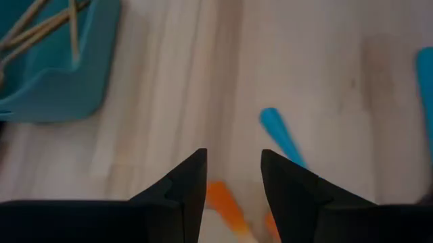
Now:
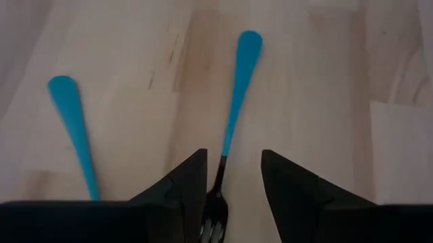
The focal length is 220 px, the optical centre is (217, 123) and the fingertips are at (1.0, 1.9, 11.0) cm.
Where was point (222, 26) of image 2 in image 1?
[394, 48]
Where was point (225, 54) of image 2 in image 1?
[406, 73]
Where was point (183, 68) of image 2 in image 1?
[367, 91]
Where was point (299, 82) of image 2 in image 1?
out of view
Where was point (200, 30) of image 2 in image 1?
[373, 56]
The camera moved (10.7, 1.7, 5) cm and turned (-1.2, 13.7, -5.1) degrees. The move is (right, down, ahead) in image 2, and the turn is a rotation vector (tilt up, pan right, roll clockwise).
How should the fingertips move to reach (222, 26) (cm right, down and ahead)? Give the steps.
Same point in image 1: (394, 48)
Lens distortion: small
Corrected for the turn = (394, 48) rotated by (1.2, -13.7, 5.1) degrees = (326, 66)
Parallax in x = 326 - 222 = 104 px
Pixels from centre = 326 - 217 = 109 px
Depth = (focal length × move right - pixels from centre × move ahead) / parallax = (220 × 10.7 - 109 × 5) / 104 = (2354 - 545) / 104 = 1809 / 104 = 17.4 cm
Right of the camera = (x - centre x) × depth / focal length = (222 - 217) × 17.4 / 220 = 0.4 cm
Down from the camera = (y - centre y) × depth / focal length = (26 - 123) × 17.4 / 220 = -7.7 cm
From the fingertips = (right, down, depth) - fingertips = (0.4, -7.7, 17.4) - (1.0, 1.9, 11.0) = (-0.6, -9.6, 6.4) cm
Is that point where the fingertips would close? no
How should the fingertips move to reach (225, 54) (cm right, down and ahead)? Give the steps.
Same point in image 1: (406, 73)
Lens distortion: small
Corrected for the turn = (406, 73) rotated by (1.2, -13.7, 5.1) degrees = (333, 88)
Parallax in x = 333 - 225 = 108 px
Pixels from centre = 333 - 217 = 116 px
Depth = (focal length × move right - pixels from centre × move ahead) / parallax = (220 × 10.7 - 116 × 5) / 108 = (2354 - 580) / 108 = 1774 / 108 = 16.4 cm
Right of the camera = (x - centre x) × depth / focal length = (225 - 217) × 16.4 / 220 = 0.6 cm
Down from the camera = (y - centre y) × depth / focal length = (54 - 123) × 16.4 / 220 = -5.1 cm
From the fingertips = (right, down, depth) - fingertips = (0.6, -5.1, 16.4) - (1.0, 1.9, 11.0) = (-0.4, -7.0, 5.4) cm
Is that point where the fingertips would close? no
